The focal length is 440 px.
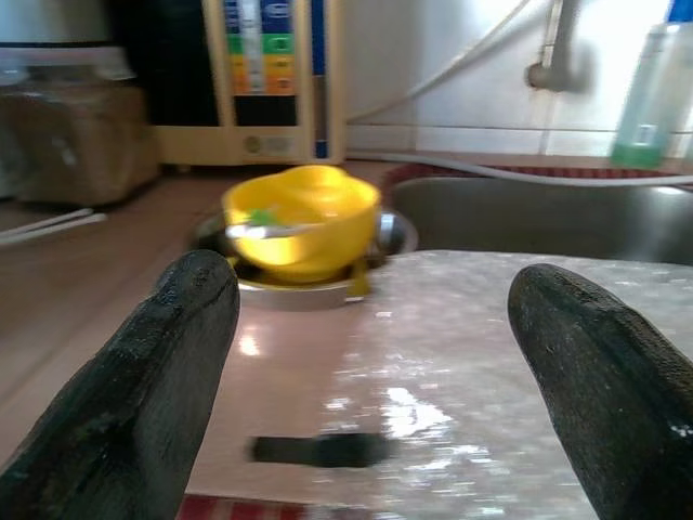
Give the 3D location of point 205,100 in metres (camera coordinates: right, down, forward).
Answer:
(-0.153, -0.170, 0.467)

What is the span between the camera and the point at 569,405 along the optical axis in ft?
0.26

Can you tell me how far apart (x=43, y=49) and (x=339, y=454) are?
40.7cm

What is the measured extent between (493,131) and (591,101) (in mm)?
138

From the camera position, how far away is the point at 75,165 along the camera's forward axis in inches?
15.69

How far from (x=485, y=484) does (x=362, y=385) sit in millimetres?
66

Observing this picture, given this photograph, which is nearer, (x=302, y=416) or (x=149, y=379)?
(x=149, y=379)

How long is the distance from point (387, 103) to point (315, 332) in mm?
446

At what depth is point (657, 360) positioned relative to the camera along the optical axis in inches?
2.49

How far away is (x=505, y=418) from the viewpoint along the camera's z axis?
183mm

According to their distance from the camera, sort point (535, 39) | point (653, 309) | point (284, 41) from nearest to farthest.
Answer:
1. point (653, 309)
2. point (284, 41)
3. point (535, 39)

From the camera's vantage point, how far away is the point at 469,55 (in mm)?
582

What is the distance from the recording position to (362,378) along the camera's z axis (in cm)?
20.7

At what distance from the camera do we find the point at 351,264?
30.2 centimetres

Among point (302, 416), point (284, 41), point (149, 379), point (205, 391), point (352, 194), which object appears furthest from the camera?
point (284, 41)

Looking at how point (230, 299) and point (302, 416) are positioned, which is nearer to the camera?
point (230, 299)

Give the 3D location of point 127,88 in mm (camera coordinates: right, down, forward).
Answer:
(-214, -165, 422)

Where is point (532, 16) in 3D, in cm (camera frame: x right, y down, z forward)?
(23.9, -31.3, 56.0)

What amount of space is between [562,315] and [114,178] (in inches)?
17.26

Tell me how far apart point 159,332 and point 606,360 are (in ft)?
0.23

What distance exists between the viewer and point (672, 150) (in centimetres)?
62.4

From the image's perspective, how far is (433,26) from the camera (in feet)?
1.88

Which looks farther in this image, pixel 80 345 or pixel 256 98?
pixel 256 98
